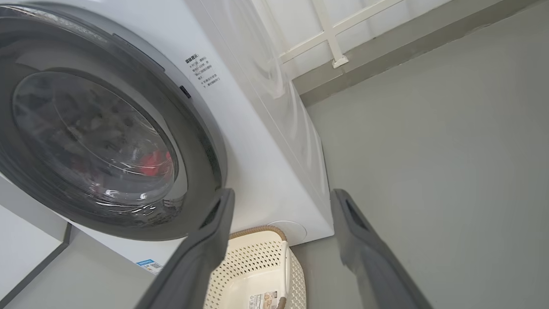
camera depth of the surface at column 460, row 269 ... 400 millimeters
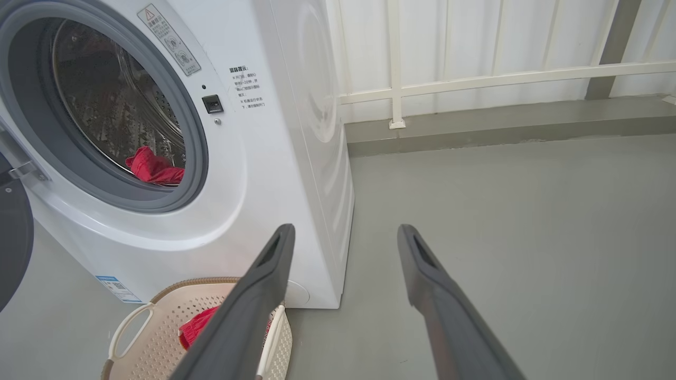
camera depth of the surface at column 585, row 145 ... 912 millimeters
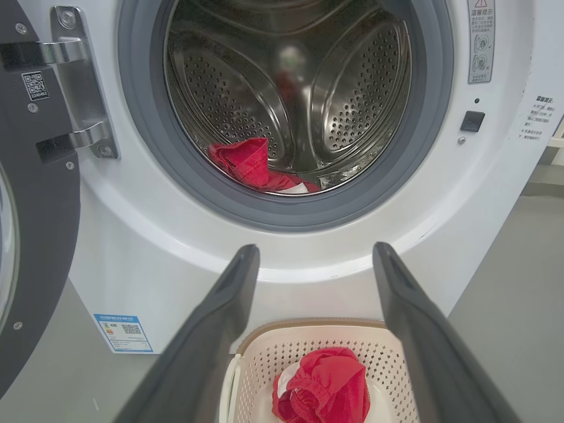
camera depth of the surface at column 328, row 295 ... 427 millimeters
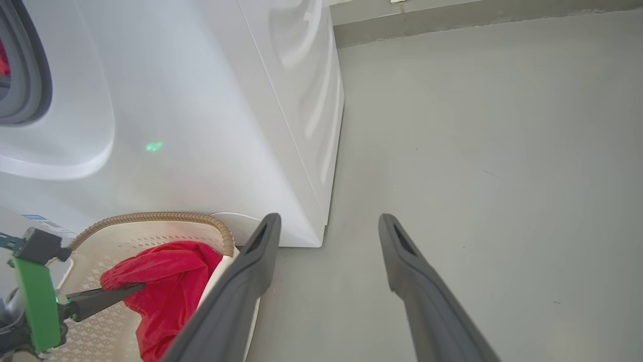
camera depth of the surface at column 332, row 132 ... 478 millimeters
